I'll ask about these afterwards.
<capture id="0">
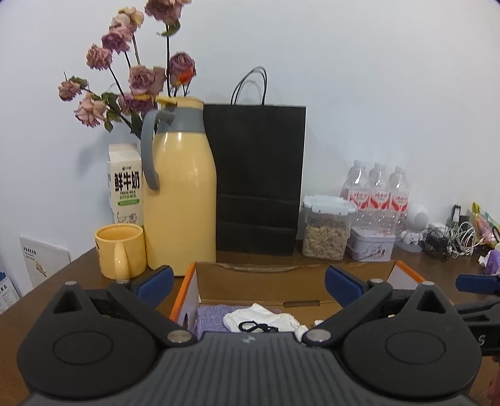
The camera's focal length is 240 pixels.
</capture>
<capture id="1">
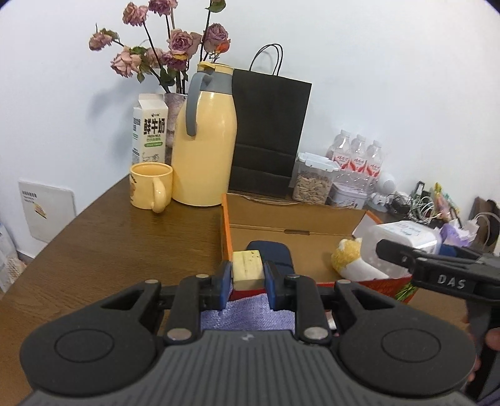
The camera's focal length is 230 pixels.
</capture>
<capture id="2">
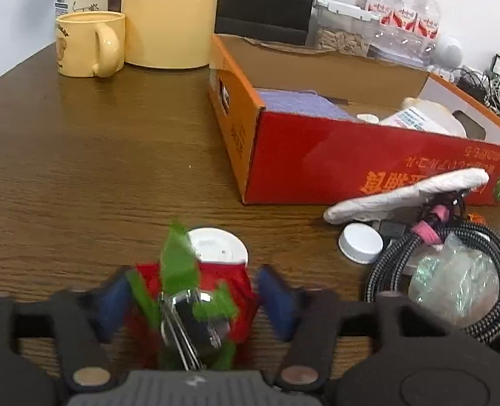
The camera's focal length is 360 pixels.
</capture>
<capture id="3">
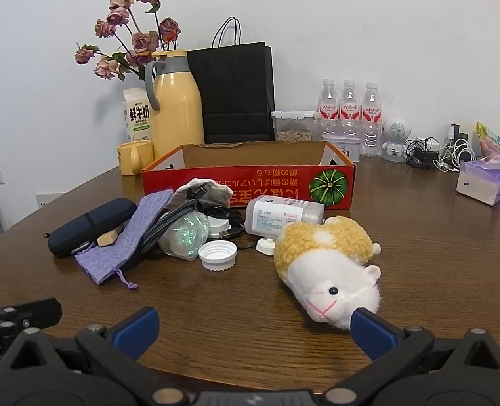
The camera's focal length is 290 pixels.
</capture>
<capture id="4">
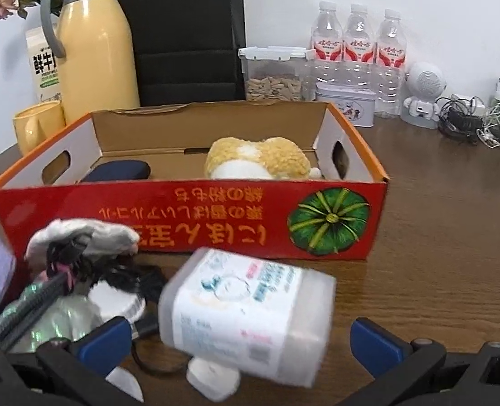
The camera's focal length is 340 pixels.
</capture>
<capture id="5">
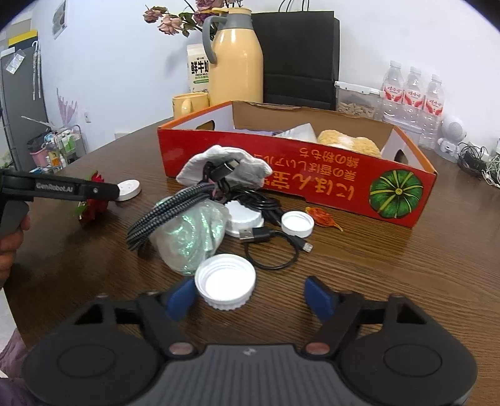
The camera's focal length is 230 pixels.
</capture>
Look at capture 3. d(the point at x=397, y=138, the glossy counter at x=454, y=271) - 596 mm
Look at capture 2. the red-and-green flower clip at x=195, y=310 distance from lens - 123 mm
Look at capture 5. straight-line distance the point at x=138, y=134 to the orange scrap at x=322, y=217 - 509 mm
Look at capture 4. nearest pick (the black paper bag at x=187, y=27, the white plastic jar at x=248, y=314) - the white plastic jar
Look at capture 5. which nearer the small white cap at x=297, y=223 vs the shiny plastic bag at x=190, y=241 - the shiny plastic bag
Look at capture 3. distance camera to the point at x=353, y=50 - 768 mm
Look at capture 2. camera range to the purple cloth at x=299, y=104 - 338 mm
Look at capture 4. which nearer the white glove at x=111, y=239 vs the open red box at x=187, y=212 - the white glove
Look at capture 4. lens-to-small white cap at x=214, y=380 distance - 161 mm
